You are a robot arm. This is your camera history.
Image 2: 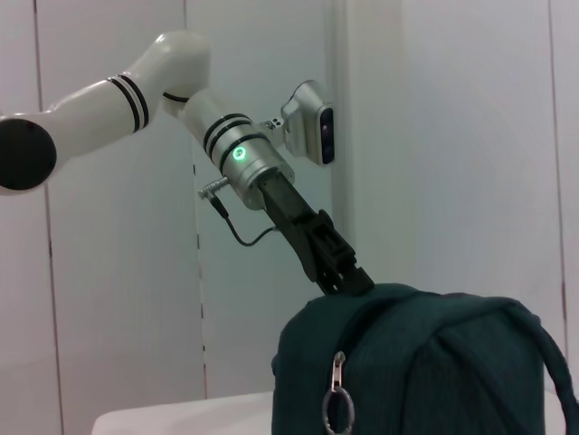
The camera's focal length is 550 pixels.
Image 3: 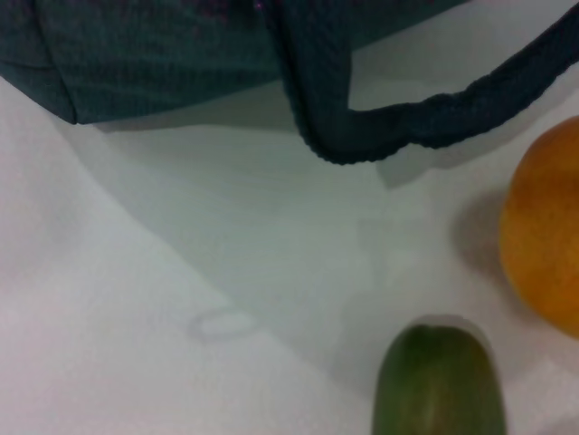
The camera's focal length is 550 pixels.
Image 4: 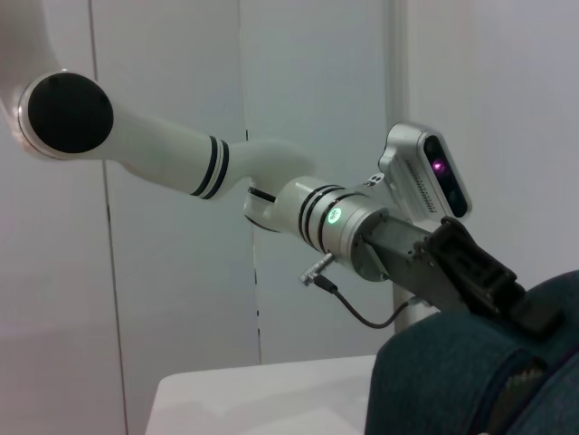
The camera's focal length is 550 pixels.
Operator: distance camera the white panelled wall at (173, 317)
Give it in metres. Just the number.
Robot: 1.69
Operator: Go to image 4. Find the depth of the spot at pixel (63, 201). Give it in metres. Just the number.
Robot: 1.58
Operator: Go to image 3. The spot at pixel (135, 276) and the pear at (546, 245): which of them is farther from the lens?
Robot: spot at pixel (135, 276)
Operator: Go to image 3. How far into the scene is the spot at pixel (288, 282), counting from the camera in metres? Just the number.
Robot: 0.22
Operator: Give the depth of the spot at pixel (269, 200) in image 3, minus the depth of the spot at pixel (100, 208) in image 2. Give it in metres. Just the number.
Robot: -1.37
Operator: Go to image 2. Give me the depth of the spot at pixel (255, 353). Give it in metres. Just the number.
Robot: 1.69
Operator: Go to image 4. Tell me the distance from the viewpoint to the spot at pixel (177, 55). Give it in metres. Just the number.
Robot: 1.54
